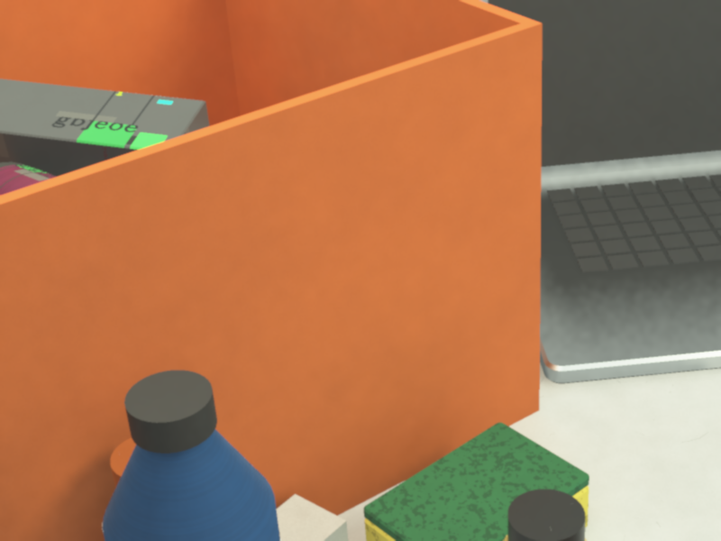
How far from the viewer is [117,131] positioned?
2.025 feet

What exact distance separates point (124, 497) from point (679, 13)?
0.577m

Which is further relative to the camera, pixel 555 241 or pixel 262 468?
pixel 555 241

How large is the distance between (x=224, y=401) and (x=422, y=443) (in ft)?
0.426

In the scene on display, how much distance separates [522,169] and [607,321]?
0.545 feet

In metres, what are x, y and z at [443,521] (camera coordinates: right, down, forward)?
(0.038, 0.113, 0.572)

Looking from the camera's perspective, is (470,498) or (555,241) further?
(555,241)

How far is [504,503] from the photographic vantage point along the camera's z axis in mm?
580

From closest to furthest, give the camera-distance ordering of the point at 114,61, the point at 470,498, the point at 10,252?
the point at 10,252 < the point at 470,498 < the point at 114,61

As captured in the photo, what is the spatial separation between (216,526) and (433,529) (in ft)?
0.521

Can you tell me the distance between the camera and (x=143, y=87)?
31.78 inches

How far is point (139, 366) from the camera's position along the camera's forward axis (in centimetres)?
52.2

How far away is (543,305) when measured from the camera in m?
0.758

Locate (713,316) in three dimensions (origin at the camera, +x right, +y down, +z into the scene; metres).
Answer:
(0.205, 0.026, 0.736)

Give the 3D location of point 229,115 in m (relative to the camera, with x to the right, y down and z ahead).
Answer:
(-0.088, -0.104, 0.853)

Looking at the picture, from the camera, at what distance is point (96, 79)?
786 mm

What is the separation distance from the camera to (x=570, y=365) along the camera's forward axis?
0.704 m

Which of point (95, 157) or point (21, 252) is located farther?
point (95, 157)

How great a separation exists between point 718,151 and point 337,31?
12.93 inches

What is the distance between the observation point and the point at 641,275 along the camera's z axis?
779 millimetres

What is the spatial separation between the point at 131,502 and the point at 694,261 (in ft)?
1.509

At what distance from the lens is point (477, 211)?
60.1 cm

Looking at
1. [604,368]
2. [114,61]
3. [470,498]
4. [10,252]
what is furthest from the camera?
[114,61]
